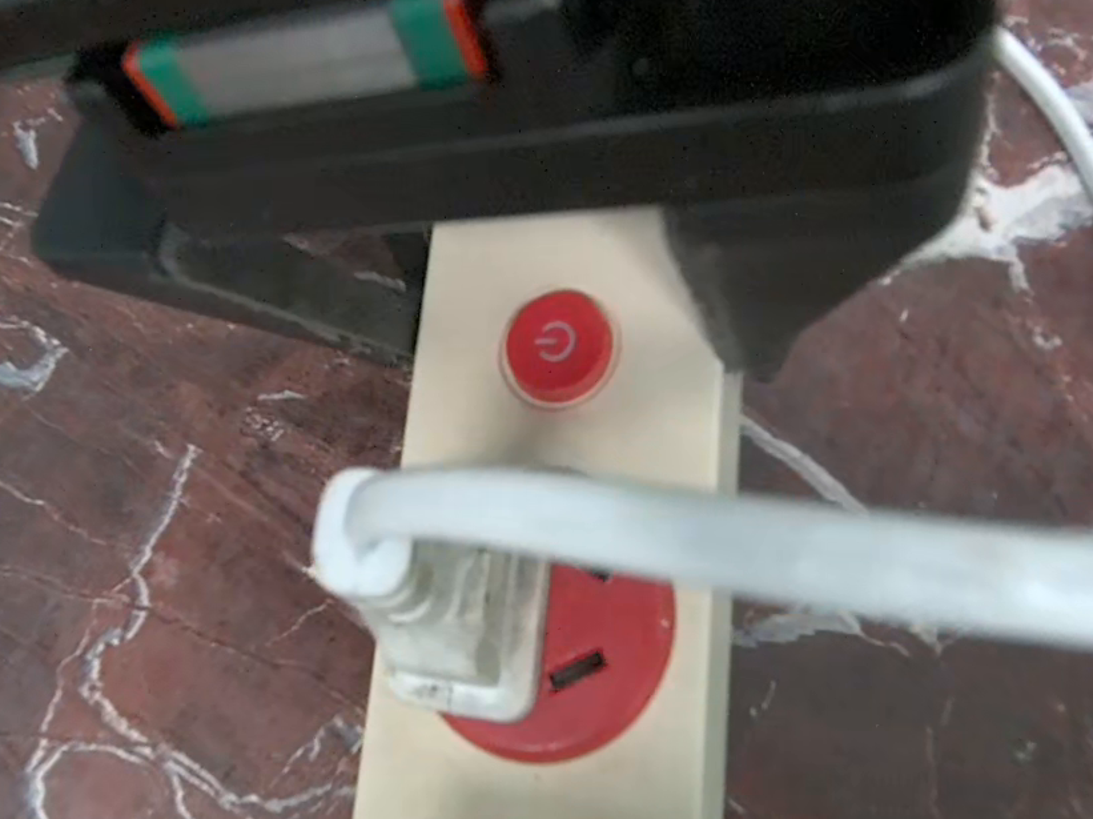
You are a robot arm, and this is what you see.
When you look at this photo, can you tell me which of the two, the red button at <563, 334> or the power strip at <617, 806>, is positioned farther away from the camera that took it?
The red button.
